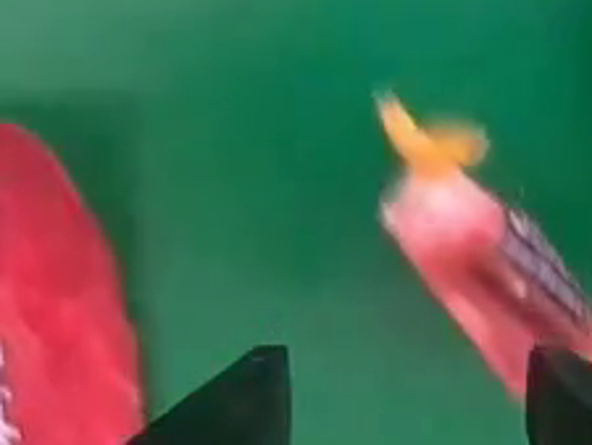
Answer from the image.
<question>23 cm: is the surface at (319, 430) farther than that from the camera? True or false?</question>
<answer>false</answer>
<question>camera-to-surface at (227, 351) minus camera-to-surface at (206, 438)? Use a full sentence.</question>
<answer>The extra depth of the surface at (227, 351) over the surface at (206, 438) is 6.5 cm.</answer>
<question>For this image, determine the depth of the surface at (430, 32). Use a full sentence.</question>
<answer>The camera sees the surface at (430, 32) at a depth of 11.6 cm.</answer>
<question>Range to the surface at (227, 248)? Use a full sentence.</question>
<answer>The surface at (227, 248) has a depth from the camera of 13.4 cm.</answer>
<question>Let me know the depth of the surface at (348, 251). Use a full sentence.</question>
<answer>In this image, the depth of the surface at (348, 251) is roughly 13.2 cm.</answer>
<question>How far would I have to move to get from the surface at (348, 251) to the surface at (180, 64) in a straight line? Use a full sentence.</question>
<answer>Measured in 3D, the distance from the surface at (348, 251) to the surface at (180, 64) is 3.7 cm.</answer>
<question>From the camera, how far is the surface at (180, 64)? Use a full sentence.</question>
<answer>By my estimate, the surface at (180, 64) is 12.4 cm from the camera.</answer>
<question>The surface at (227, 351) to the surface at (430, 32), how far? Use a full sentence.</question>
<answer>Measured in 3D, the distance from the surface at (227, 351) to the surface at (430, 32) is 6.2 cm.</answer>
